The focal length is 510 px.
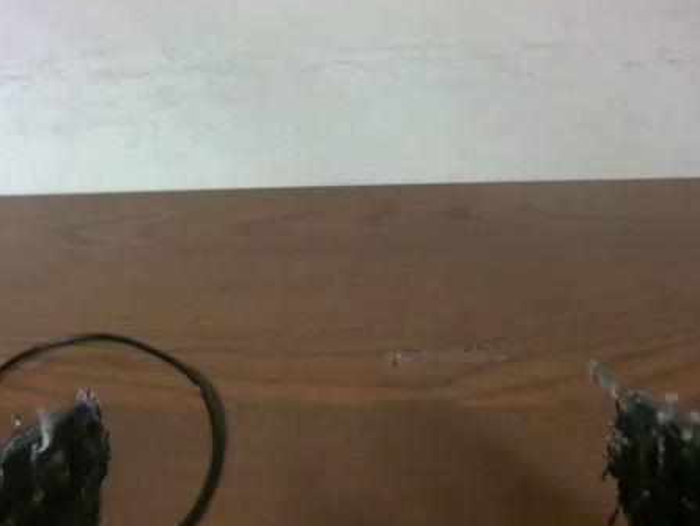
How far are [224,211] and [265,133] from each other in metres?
0.103

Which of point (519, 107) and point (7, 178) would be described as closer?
point (519, 107)

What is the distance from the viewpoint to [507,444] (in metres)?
0.286

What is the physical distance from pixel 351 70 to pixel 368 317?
11.55 inches

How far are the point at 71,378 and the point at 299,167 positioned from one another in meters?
0.346

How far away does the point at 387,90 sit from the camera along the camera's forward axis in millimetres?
558

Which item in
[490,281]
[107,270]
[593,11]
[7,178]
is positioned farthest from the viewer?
[7,178]

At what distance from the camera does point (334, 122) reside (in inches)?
22.65

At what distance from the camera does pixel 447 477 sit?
27.0 cm

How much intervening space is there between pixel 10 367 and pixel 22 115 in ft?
1.171

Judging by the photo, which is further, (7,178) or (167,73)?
(7,178)

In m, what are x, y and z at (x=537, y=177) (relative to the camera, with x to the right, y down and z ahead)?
(0.220, -0.101, 0.602)

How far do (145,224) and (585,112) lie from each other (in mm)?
496

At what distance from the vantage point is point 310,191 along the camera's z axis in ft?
1.971

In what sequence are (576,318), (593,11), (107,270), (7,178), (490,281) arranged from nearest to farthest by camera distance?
(576,318) < (490,281) < (107,270) < (593,11) < (7,178)

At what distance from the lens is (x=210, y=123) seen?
57.9cm

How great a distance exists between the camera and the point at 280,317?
1.297ft

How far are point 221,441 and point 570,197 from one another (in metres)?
0.449

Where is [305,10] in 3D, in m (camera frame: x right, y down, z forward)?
(-0.045, -0.258, 0.520)

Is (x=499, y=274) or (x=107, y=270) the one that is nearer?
(x=499, y=274)

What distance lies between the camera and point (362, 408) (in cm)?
31.3

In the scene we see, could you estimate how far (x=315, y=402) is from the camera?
0.320 meters

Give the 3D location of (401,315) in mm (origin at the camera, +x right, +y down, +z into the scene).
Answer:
(40, 40, 391)
